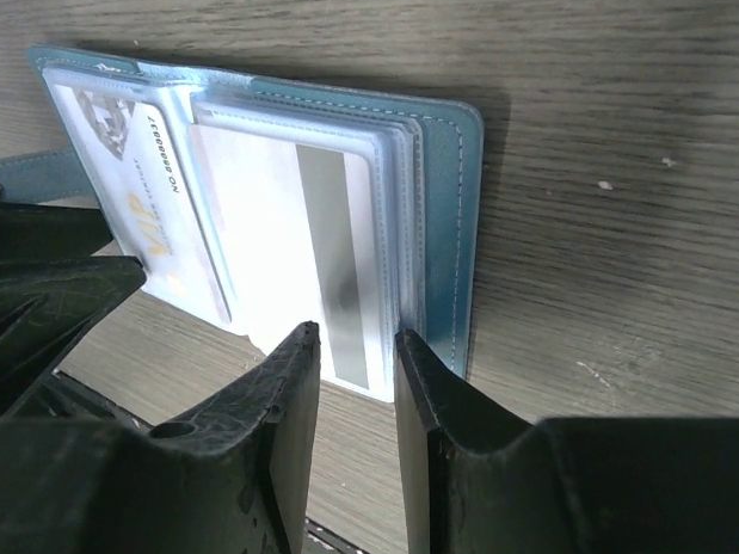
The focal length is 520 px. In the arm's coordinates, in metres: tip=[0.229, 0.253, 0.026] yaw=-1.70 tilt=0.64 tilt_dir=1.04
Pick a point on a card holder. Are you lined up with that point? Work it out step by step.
Card holder: pixel (287, 189)
Going straight down, the gripper lands at: (358, 335)
Gap right in the picture ≈ -0.020 m
Gap up in the picture ≈ 0.043 m
Picture right, in the arm's axes = (cos(yaw), sin(yaw)) = (cos(-1.70), sin(-1.70)) = (-0.129, -0.992)
Picture up, in the arm's axes = (-sin(yaw), cos(yaw)) = (0.992, -0.129)
Move = gap right · picture right + gap up · picture up = -0.020 · (-0.129, -0.992) + 0.043 · (0.992, -0.129) = (0.045, 0.014) m
New position = tip + move = (0.229, 0.253) + (0.045, 0.014) = (0.274, 0.267) m
Length of the move = √(0.045² + 0.014²) = 0.047 m
Lined up (within 0.02 m)? 0.047 ≥ 0.02, so no
